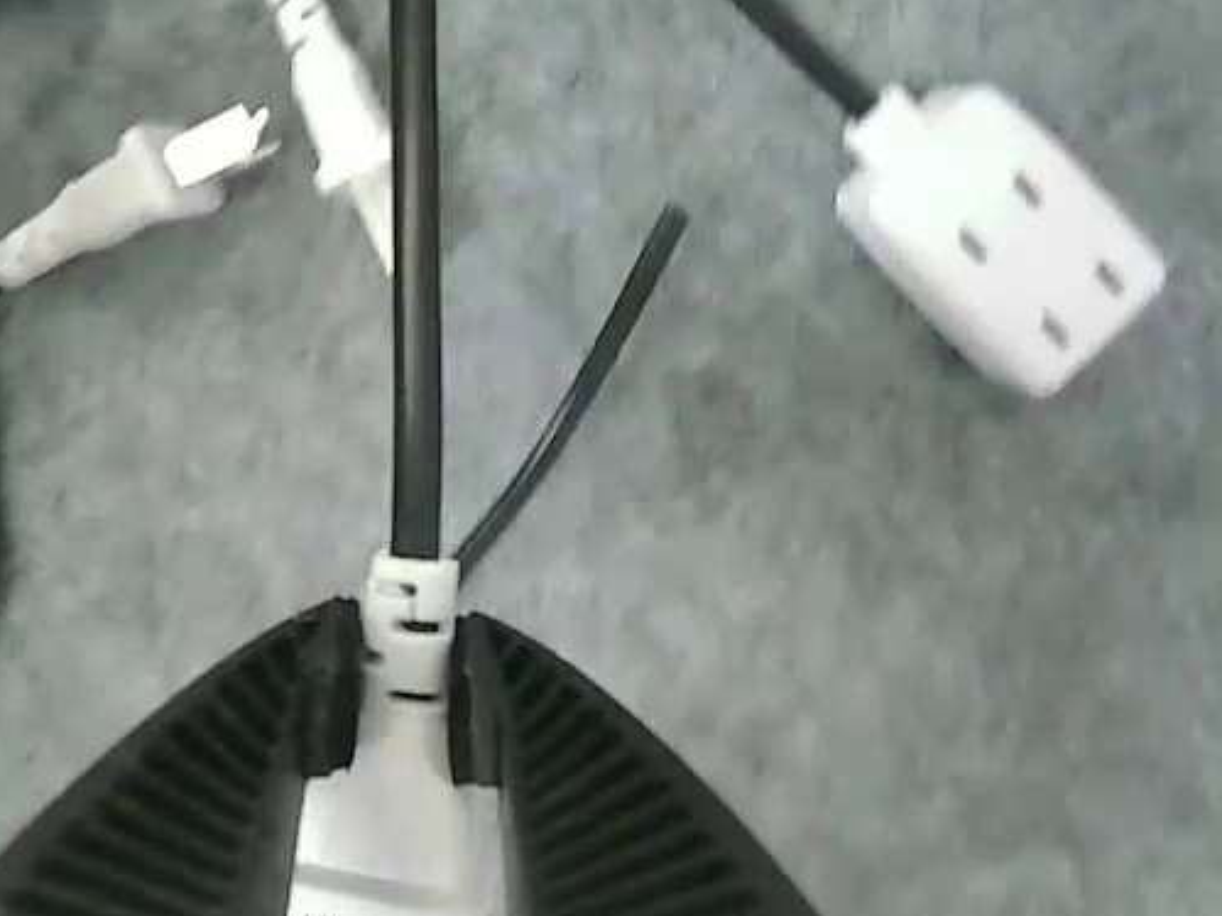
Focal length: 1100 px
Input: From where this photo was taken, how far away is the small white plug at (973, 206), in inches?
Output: 7.1 inches
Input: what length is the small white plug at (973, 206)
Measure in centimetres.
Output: 5.6 centimetres
